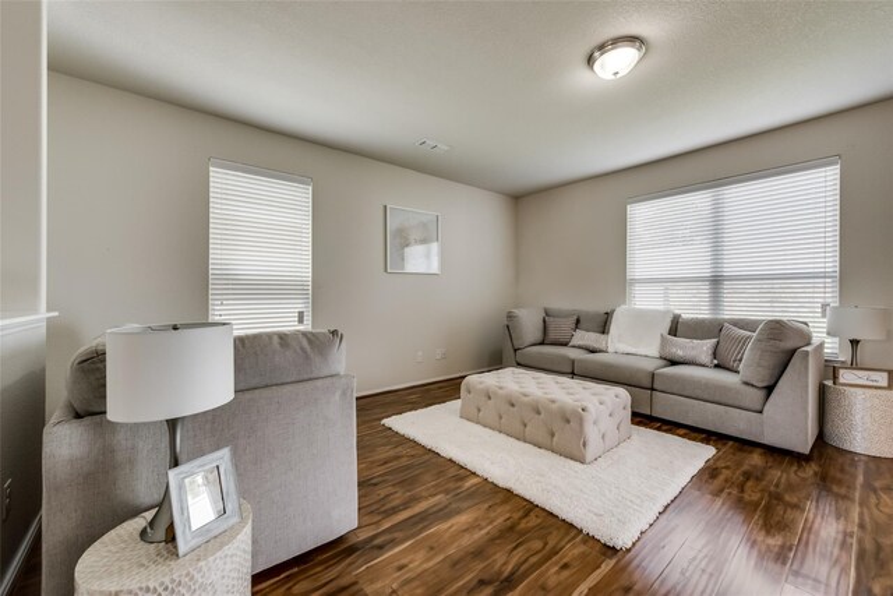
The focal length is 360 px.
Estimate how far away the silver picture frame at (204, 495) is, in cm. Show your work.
Edges: (228, 446), (179, 557)
True size ≈ 36.1 cm
Size in pixels = √((228 − 179)² + (557 − 446)²) = 121 px
Depth = focal length × true size ÷ size in pixels = 360 × 36.1 ÷ 121 = 107.4 cm
